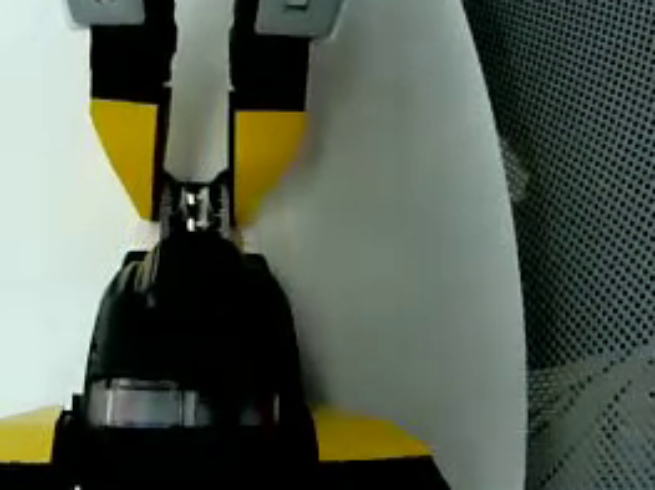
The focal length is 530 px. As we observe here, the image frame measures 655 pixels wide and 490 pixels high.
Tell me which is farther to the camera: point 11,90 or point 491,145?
point 491,145

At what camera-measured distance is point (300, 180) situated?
0.193 meters

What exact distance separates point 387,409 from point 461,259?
2.43 inches

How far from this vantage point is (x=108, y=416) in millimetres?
87

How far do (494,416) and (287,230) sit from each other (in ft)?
0.352

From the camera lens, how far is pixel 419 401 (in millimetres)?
185

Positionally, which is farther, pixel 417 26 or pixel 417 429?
pixel 417 26

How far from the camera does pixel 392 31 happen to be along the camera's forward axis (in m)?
0.216

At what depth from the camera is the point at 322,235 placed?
19.1cm

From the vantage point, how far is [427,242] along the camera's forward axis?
7.79 inches

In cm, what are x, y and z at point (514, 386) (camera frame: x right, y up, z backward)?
(7.4, -5.6, -19.3)

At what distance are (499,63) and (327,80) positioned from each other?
107 millimetres

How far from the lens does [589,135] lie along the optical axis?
216 millimetres

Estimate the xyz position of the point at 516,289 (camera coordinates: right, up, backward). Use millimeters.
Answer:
(76, -20, -202)

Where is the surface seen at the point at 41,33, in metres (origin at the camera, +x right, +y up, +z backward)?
(-0.119, 0.087, -0.185)

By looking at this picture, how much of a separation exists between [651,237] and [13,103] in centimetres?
26.3

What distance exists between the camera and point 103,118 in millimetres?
145

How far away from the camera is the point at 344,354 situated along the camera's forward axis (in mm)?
183

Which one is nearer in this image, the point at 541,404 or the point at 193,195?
the point at 193,195

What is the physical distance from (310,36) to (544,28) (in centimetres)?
15.9

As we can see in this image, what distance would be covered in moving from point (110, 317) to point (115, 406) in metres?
0.027
